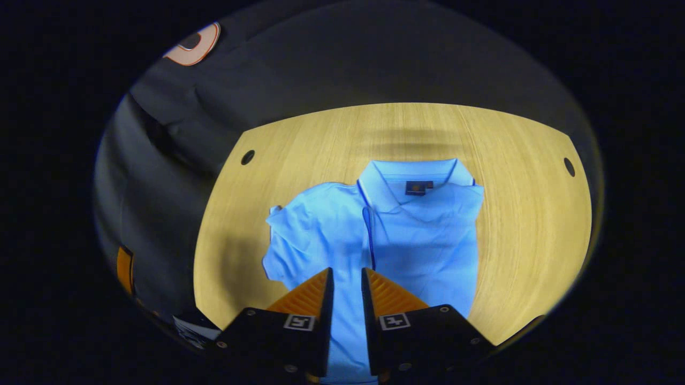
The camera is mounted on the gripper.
From the look of it, the point at (484,225) is 7.1 inches from the camera.
Between the point at (454,177) and the point at (273,258), the one that comes first in depth is the point at (454,177).
The point at (415,300) appears at a camera distance of 3.2 inches.
The vector from the point at (350,96) to the point at (484,225) has a length of 15.5 inches.
A straight line from the point at (415,300) to the point at (273,258) would be 9.6 inches long.
